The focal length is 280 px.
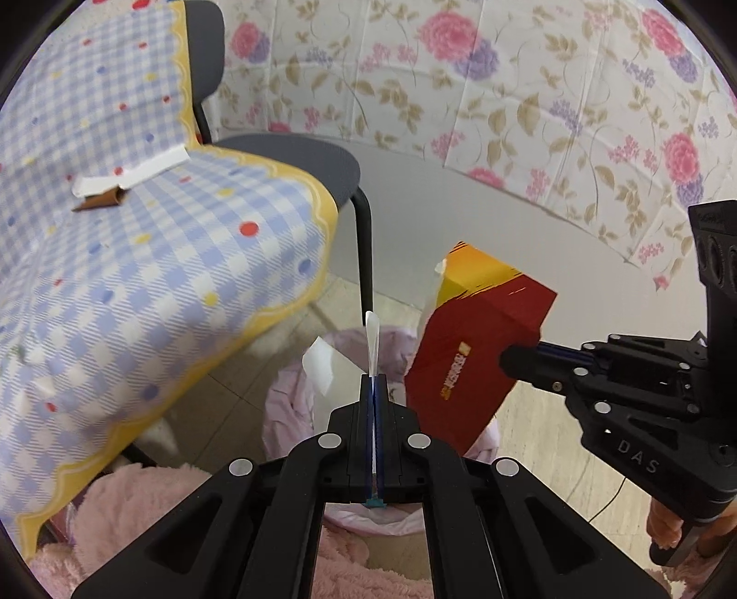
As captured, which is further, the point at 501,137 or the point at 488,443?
the point at 501,137

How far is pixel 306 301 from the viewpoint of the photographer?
11.10 inches

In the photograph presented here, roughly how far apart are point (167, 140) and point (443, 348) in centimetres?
53.2

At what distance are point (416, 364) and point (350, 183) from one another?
19.9 centimetres

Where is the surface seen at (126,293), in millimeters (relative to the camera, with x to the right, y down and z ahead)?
(-165, -14, 139)

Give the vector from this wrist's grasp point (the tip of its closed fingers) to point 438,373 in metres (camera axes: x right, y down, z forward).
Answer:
(0.047, 0.007, 0.062)

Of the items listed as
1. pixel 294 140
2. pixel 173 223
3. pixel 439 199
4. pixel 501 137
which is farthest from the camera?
pixel 439 199

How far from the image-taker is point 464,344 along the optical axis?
16.8 centimetres

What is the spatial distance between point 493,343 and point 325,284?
70.2 centimetres

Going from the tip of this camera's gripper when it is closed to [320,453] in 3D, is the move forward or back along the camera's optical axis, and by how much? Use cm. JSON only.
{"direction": "back", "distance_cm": 5.7}

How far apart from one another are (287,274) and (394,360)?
0.730ft

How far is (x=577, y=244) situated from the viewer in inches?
17.97

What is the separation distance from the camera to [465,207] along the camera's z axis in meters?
0.530

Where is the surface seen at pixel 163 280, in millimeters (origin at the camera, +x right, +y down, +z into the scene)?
(-141, -22, 155)

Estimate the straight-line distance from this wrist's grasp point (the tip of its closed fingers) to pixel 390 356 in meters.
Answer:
0.276

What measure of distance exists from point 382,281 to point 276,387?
0.525 meters

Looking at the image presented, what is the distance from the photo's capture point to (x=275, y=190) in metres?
0.227

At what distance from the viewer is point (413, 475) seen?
69 mm

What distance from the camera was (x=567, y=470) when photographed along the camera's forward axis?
51.9 centimetres

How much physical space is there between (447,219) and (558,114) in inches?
13.02

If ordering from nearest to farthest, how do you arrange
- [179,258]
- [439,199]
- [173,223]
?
[179,258] → [173,223] → [439,199]

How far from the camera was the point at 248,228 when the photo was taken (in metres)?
0.198

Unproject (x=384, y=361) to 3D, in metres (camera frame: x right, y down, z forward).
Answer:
(0.020, 0.070, 0.411)

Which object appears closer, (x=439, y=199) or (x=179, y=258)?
(x=179, y=258)

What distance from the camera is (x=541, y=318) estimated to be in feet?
0.418

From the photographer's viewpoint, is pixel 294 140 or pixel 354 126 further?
pixel 354 126

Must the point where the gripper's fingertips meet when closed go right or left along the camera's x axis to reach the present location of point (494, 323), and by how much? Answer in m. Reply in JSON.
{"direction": "right", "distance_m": 0.068}
